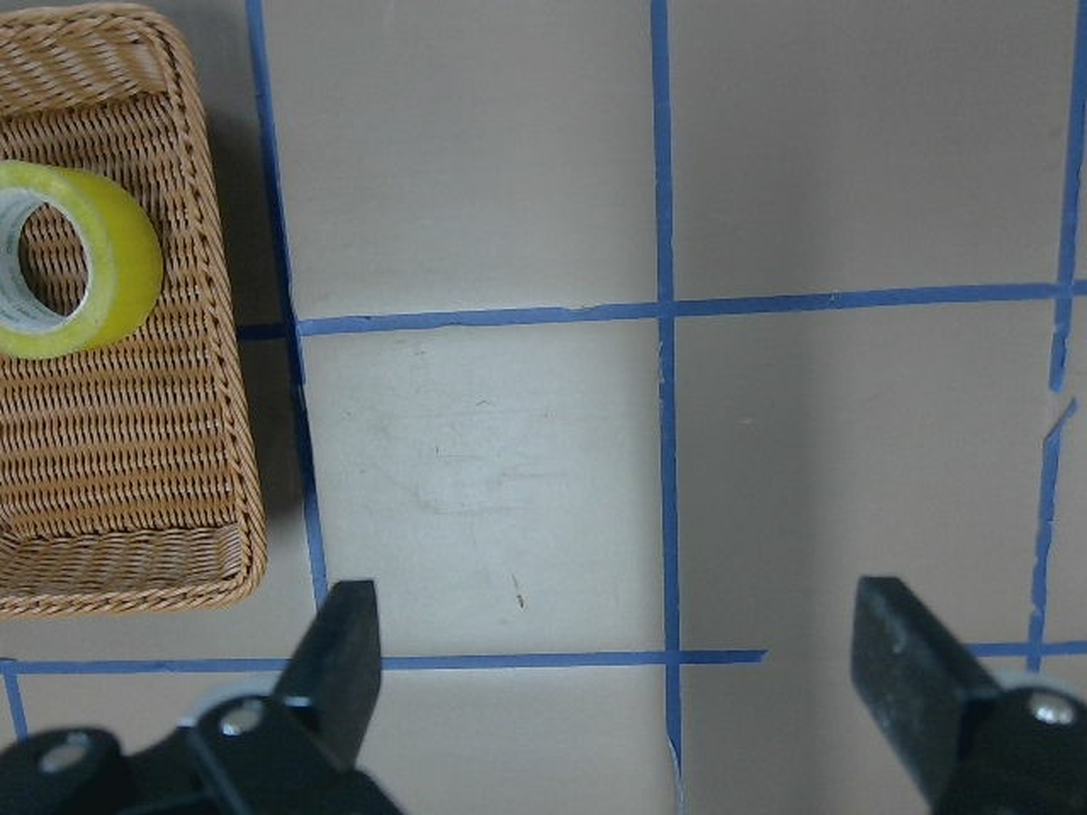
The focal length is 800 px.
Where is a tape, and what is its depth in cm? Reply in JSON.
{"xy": [119, 238], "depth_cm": 45.4}
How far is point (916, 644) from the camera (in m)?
0.119
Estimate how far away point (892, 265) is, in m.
0.480
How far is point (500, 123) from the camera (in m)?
0.475
